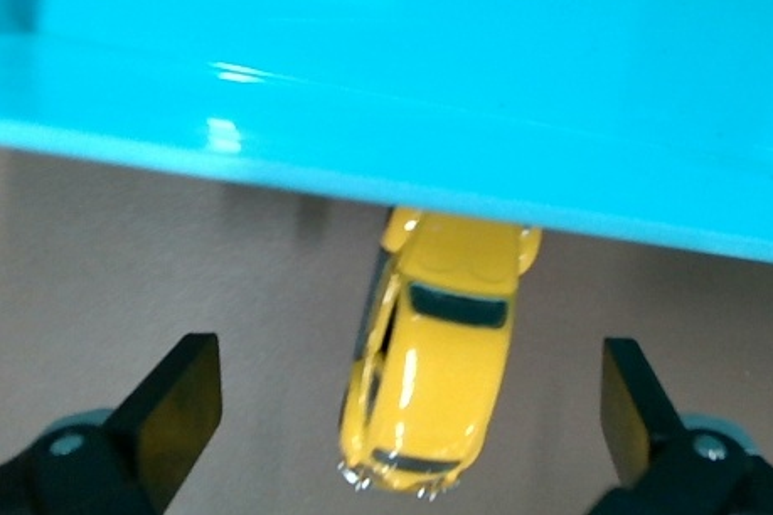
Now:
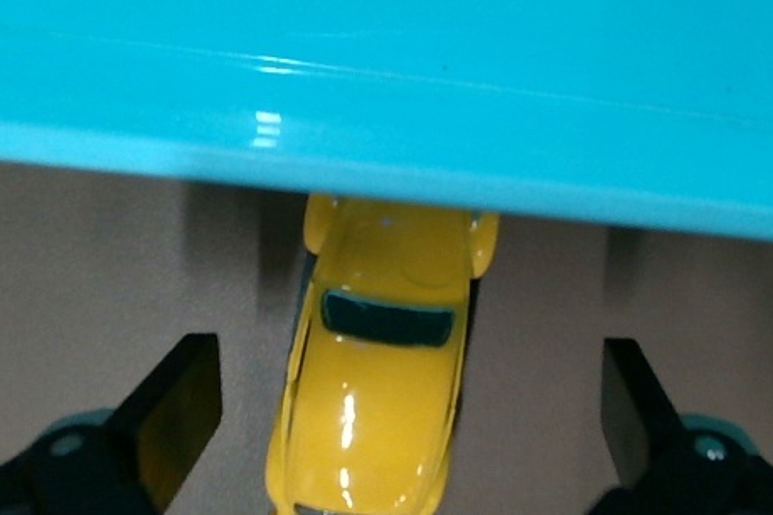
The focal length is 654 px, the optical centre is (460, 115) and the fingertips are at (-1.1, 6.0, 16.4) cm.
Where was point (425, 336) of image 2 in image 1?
[485, 320]
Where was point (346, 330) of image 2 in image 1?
[425, 313]
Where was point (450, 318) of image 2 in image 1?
[505, 307]
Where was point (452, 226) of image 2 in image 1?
[508, 235]
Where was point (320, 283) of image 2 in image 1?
[404, 275]
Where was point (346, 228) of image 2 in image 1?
[427, 234]
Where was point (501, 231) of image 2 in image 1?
[543, 240]
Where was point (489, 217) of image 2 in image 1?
[536, 229]
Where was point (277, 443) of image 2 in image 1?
[356, 399]
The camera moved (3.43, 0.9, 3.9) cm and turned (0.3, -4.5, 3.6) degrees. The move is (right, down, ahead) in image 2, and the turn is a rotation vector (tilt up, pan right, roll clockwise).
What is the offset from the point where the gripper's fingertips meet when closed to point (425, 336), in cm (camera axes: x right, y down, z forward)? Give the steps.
Match in image 1: (485, 320)
Lens distortion: small
Corrected for the turn = (485, 320) rotated by (-0.3, 4.5, -3.6) degrees = (550, 322)
Disparity in x = 550 - 425 = 125 px
Pixels from centre = 550 - 460 = 90 px
Depth = (focal length · move right - pixels from centre · move ahead) / disparity = (654 · 3.43 - 90 · 3.9) / 125 = (2243.22 - 351) / 125 = 1892.22 / 125 = 15.1 cm
Right of the camera = (x - centre x) · depth / focal length = (425 - 460) · 15.1 / 654 = -0.8 cm
Down from the camera = (y - centre y) · depth / focal length = (336 - 115) · 15.1 / 654 = 5.1 cm
Offset = (right, down, depth) - fingertips = (-0.8, 5.1, 15.1) - (-1.1, 6.0, 16.4) = (0.3, -0.9, -1.3) cm
If I closed now, would that point be between the fingertips? yes
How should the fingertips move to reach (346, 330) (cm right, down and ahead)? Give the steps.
Match in image 1: (425, 313)
Lens distortion: small
Corrected for the turn = (425, 313) rotated by (-0.3, 4.5, -3.6) degrees = (489, 317)
Disparity in x = 489 - 346 = 143 px
Pixels from centre = 489 - 460 = 29 px
Depth = (focal length · move right - pixels from centre · move ahead) / disparity = (654 · 3.43 - 29 · 3.9) / 143 = (2243.22 - 113.1) / 143 = 2130.12 / 143 = 14.9 cm
Right of the camera = (x - centre x) · depth / focal length = (346 - 460) · 14.9 / 654 = -2.6 cm
Down from the camera = (y - centre y) · depth / focal length = (330 - 115) · 14.9 / 654 = 4.9 cm
Offset = (right, down, depth) - fingertips = (-2.6, 4.9, 14.9) - (-1.1, 6.0, 16.4) = (-1.5, -1.1, -1.5) cm
If I closed now, would that point be between the fingertips? maybe
